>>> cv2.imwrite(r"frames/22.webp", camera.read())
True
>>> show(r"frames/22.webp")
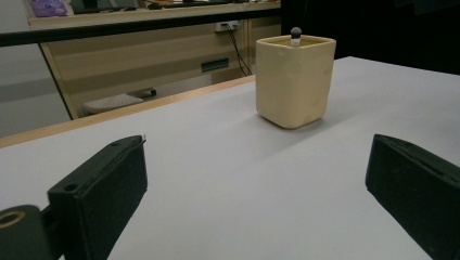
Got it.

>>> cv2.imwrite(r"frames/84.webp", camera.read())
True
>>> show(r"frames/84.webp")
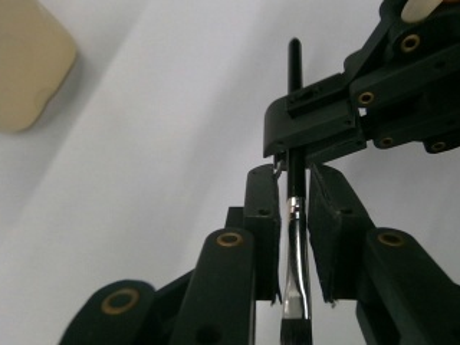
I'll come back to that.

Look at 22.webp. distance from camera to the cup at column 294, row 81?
28.2 cm
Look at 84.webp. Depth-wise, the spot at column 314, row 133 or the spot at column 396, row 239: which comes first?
the spot at column 396, row 239
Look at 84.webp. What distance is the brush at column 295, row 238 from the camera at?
8.7 cm
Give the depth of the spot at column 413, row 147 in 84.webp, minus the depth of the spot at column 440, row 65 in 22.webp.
-60.3 cm
